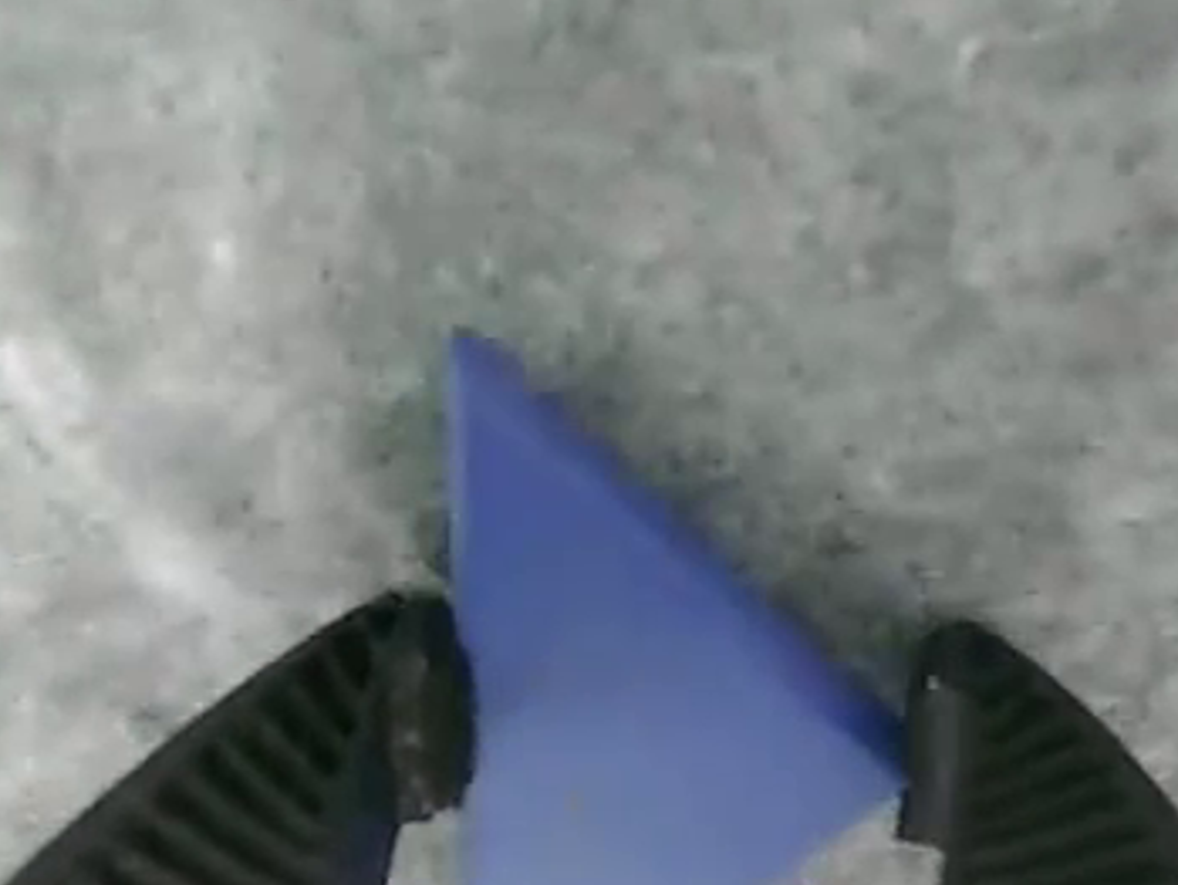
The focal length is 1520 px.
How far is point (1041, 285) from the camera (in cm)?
10.6
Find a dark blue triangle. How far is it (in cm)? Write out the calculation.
Position in the image: (680, 748)
Edge pixels: (480, 715), (871, 698)
Apparent size = √((871 - 480)² + (715 - 698)²) = 391 px
Physical size ≈ 2.9 cm
Distance from the camera = focal length × physical size / apparent size = 1520 × 2.9 / 391 = 11.3 cm
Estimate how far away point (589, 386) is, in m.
0.109
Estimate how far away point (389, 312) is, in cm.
10.7
